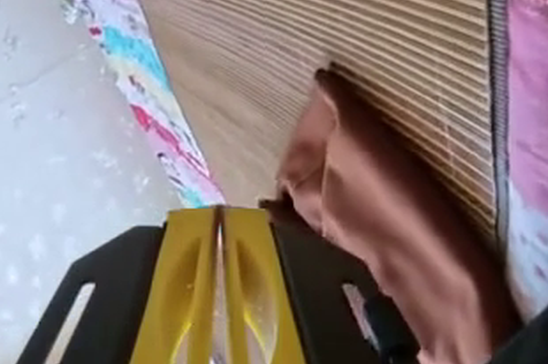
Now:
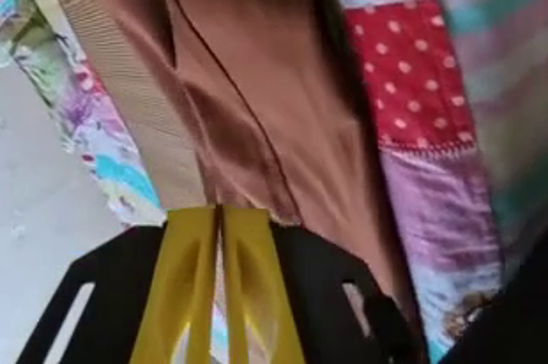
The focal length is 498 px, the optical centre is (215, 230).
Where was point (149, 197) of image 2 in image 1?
[160, 77]
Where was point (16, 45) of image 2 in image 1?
out of view
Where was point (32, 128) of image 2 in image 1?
out of view
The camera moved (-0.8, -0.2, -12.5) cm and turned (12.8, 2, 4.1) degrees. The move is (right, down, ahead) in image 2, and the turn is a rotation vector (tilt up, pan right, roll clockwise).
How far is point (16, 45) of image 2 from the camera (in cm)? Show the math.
Same point in image 1: out of view, so can't triangulate
Depth: about 83.8 cm
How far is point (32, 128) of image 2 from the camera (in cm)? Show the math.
Same point in image 1: out of view, so can't triangulate
Depth: about 125.7 cm
